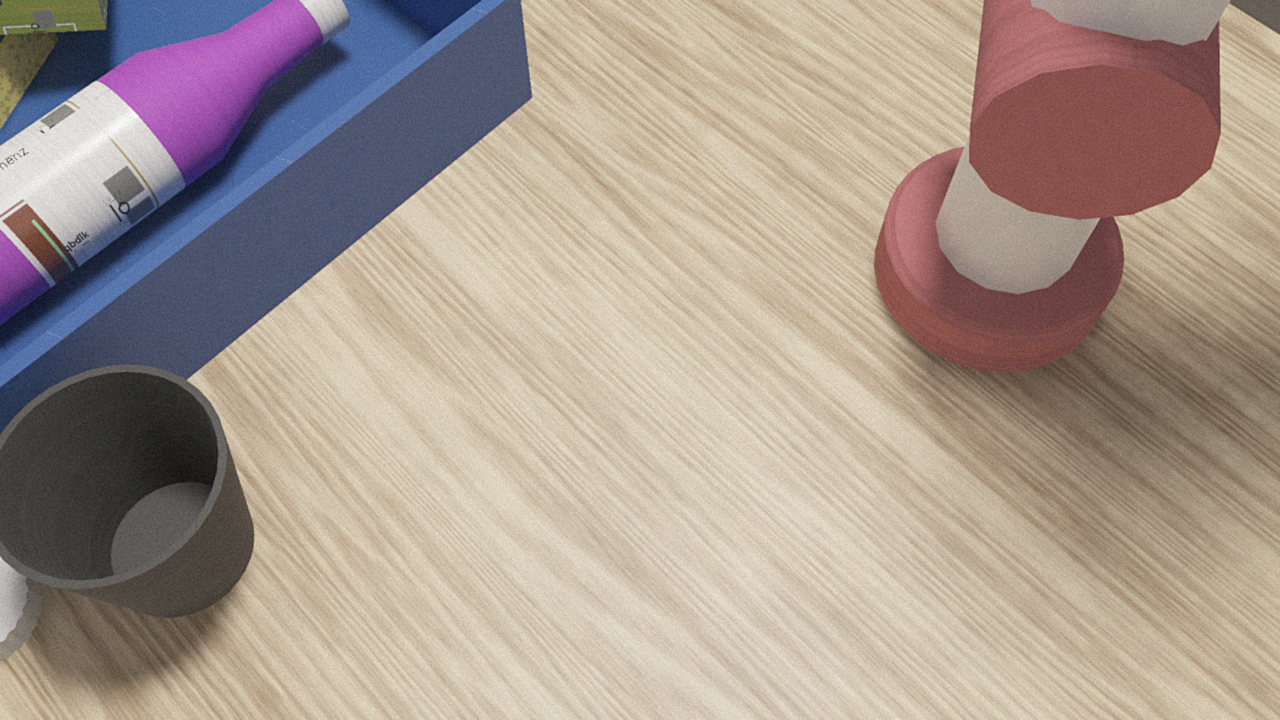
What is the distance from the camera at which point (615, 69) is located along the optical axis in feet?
2.022

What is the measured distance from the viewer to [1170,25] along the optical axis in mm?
370

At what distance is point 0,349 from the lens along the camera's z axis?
534mm

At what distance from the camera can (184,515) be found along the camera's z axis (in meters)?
0.496

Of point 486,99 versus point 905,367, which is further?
point 486,99

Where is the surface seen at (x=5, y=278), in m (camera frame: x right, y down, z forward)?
(-0.271, -0.035, 0.506)

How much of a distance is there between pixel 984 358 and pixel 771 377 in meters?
0.093

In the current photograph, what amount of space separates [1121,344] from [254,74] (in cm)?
42.3

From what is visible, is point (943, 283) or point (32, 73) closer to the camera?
point (943, 283)

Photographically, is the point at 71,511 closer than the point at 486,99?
Yes

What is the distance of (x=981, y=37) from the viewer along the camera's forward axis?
427 mm

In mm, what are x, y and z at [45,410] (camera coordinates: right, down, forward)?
(-220, 19, 439)

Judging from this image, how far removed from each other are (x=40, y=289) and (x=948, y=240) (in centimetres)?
40.1

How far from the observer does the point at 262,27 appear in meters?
0.566

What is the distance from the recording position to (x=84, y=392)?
0.445 m

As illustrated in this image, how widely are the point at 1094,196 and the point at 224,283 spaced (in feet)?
1.158

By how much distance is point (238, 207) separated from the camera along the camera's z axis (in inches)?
19.12

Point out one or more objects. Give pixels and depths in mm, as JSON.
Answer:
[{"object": "cup", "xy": [124, 493], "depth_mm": 490}]
